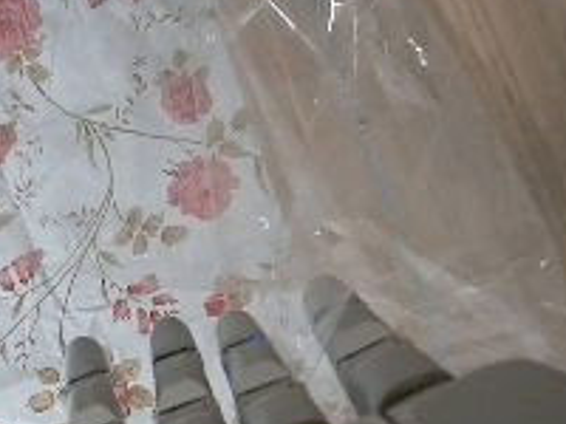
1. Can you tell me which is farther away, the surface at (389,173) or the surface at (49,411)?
The surface at (49,411)
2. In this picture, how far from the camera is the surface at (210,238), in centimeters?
~59.6 centimeters
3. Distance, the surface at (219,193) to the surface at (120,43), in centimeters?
~17.9 centimeters
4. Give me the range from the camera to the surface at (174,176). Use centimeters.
~61.4 centimeters
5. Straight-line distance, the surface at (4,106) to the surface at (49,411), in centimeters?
~30.1 centimeters
